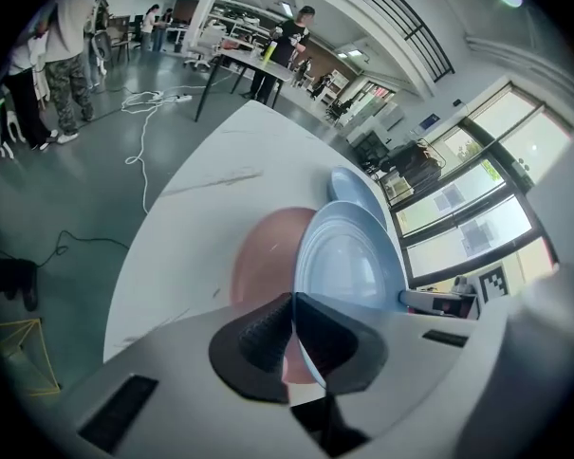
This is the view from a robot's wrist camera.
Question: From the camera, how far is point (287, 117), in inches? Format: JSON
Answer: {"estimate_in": 86.4}

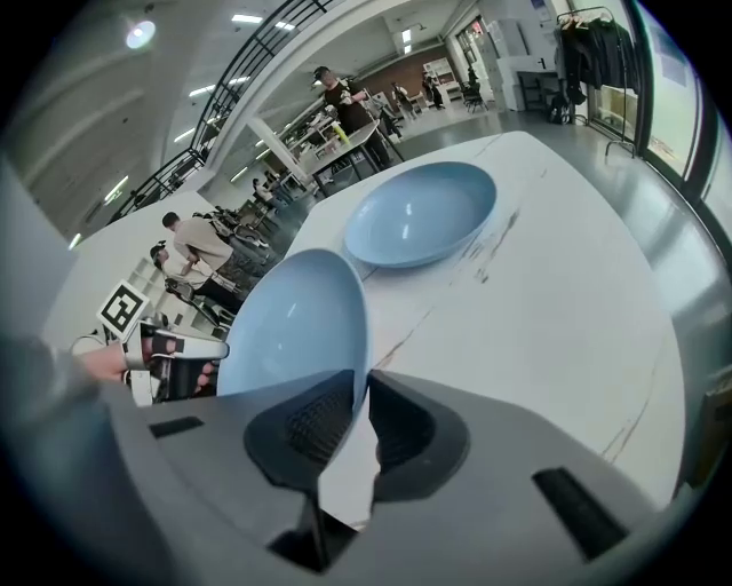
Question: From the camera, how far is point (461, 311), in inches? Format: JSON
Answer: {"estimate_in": 6.5}

